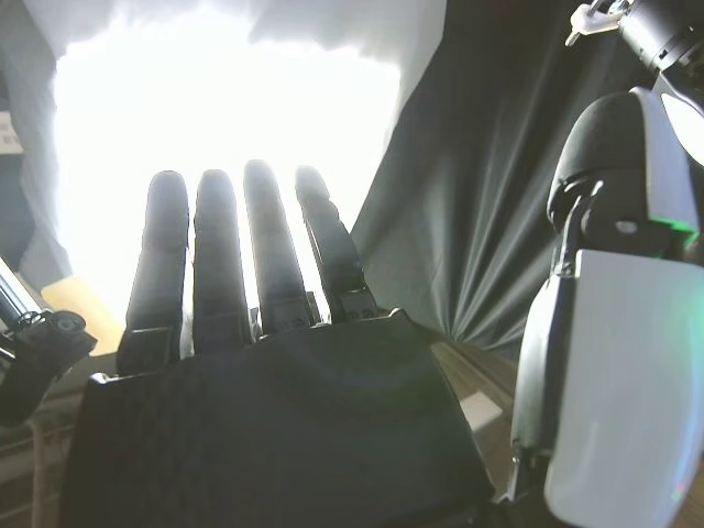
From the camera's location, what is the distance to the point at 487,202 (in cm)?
84.5

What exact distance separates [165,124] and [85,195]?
16.4 cm

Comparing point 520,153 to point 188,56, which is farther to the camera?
point 520,153

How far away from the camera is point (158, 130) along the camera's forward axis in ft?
1.50

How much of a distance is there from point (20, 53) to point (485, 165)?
0.83 m

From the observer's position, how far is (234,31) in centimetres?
41.6

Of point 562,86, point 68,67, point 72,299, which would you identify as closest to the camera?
point 72,299

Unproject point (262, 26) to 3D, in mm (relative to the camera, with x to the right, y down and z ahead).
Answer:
(-118, -311, 427)

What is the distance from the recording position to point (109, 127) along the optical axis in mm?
427

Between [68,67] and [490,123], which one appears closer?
[68,67]

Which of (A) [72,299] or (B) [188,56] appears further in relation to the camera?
(B) [188,56]

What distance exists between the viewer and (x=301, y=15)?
0.44 m

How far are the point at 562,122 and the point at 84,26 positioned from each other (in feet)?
2.75

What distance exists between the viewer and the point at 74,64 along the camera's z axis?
0.36 metres

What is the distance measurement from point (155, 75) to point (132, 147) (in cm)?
10.4

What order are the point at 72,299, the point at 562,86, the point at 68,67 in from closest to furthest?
the point at 72,299 < the point at 68,67 < the point at 562,86

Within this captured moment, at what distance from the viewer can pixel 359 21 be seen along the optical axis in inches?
19.30

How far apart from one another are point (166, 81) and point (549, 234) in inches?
30.99

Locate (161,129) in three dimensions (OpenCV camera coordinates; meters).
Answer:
(-0.260, -0.194, 0.455)

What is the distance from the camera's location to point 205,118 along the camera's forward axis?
0.47 metres

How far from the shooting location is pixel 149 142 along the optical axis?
18.16 inches

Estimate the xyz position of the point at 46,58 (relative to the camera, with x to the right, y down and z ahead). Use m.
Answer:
(-0.334, -0.233, 0.356)

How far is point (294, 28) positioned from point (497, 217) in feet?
1.99
